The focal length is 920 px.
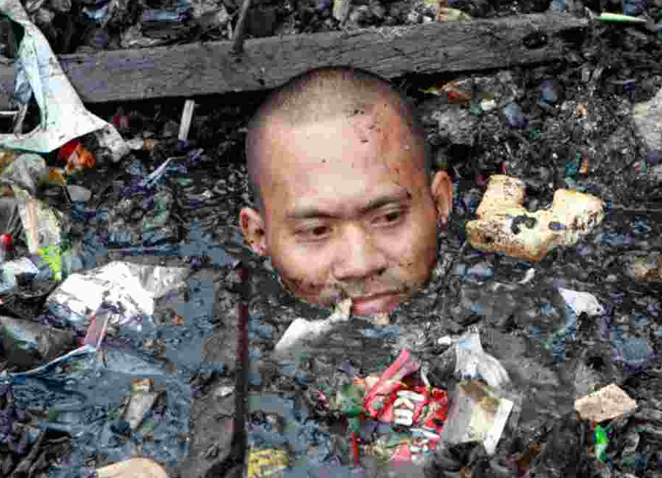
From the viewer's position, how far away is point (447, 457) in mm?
3761

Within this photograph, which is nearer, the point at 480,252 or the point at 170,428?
the point at 170,428

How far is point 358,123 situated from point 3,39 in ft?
8.82

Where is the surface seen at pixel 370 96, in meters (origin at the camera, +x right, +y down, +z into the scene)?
(0.20, -0.73, 4.65)

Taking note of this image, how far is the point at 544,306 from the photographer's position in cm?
477

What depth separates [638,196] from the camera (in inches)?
218

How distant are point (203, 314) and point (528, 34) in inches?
110

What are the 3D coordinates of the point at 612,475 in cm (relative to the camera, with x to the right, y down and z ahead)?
(111, 94, 361)

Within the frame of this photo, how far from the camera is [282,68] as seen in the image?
577 cm

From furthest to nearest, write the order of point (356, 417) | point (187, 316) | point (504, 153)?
1. point (504, 153)
2. point (187, 316)
3. point (356, 417)

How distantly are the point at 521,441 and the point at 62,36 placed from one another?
157 inches

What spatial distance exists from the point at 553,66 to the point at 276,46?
183 cm

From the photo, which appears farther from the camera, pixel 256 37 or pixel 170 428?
pixel 256 37

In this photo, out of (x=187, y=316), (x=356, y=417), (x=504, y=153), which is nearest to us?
(x=356, y=417)

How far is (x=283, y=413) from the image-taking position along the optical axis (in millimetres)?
4242

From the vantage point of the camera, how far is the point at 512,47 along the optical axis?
593 centimetres

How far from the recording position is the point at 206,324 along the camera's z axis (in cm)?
486

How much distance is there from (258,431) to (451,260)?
1584mm

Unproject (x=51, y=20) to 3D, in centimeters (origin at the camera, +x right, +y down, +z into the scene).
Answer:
(-179, -141, 589)

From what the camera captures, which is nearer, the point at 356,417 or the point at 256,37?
the point at 356,417

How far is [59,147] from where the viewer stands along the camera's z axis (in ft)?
19.0

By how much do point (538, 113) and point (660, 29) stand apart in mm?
1140

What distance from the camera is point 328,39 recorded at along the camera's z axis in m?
5.81
